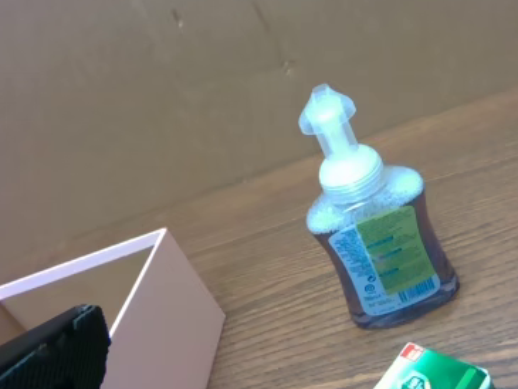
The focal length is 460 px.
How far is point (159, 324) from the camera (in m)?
0.317
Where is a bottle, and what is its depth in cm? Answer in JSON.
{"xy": [369, 223], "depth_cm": 29.2}
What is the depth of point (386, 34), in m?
0.561
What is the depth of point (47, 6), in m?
0.571
